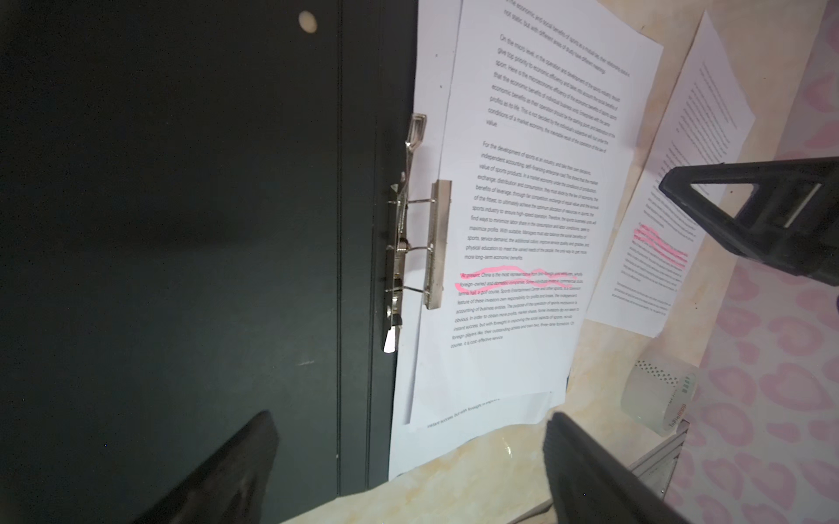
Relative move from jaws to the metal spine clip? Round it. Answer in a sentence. Head 0 cm to the left, 2 cm up and 10 cm forward.
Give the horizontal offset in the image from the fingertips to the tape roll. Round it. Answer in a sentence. My estimate is 32 cm to the right.
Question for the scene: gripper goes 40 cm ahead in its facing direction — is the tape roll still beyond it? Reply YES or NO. NO
